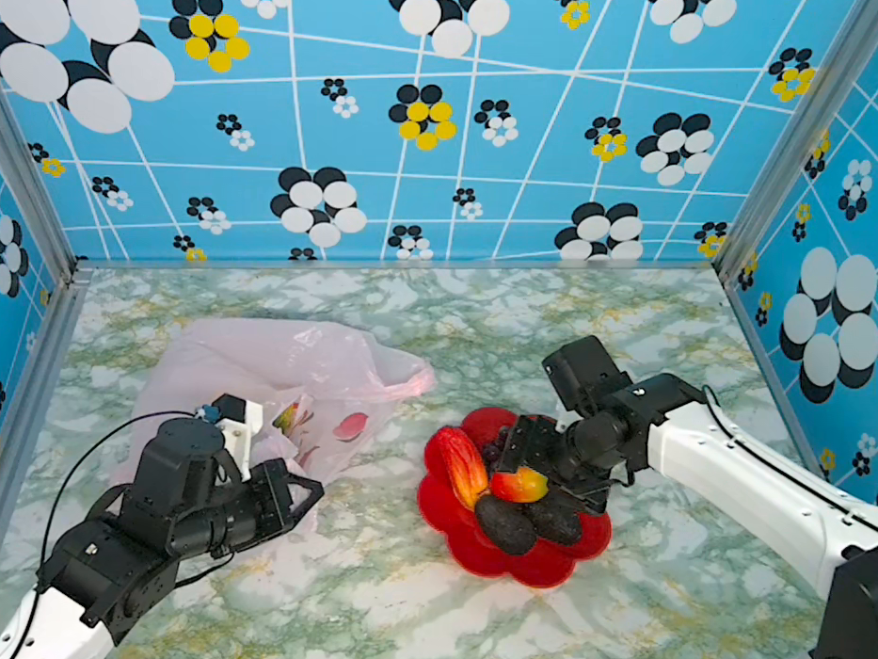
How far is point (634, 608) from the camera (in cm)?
86.1
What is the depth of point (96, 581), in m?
0.514
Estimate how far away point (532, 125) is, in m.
1.060
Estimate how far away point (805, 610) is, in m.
0.850
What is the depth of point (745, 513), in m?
0.530
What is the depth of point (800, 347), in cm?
106.8
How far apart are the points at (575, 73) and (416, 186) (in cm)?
29.3
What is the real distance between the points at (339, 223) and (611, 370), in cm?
63.0
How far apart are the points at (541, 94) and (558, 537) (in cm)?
62.7
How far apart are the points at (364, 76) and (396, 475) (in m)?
0.573
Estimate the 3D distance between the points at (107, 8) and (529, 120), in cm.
62.1
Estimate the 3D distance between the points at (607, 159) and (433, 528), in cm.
64.7
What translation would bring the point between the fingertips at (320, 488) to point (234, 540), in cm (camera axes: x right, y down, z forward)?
-7.4, 2.4, -10.4
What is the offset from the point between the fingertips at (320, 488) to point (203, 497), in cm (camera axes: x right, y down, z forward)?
-9.1, -2.9, -15.8
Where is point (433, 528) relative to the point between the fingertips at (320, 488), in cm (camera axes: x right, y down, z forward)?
13.7, 8.3, 13.8
